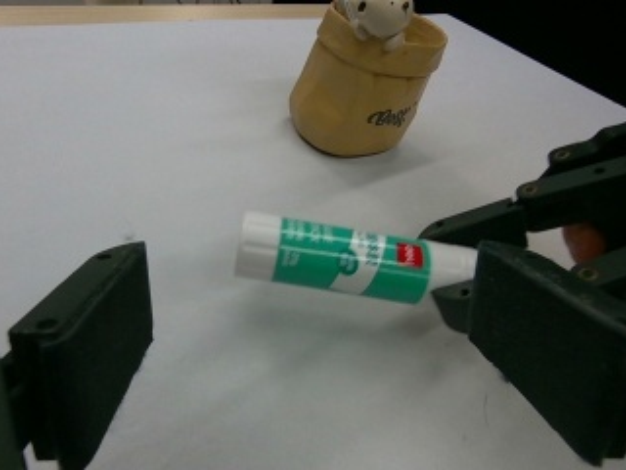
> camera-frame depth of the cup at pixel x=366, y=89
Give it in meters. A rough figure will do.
0.25 m
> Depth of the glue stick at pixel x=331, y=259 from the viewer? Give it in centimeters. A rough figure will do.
15 cm
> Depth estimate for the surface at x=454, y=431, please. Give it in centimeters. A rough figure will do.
17 cm
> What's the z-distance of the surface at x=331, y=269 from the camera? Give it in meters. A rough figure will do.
0.15 m
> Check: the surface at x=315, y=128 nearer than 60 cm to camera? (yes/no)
yes
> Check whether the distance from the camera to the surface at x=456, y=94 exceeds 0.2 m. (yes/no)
yes
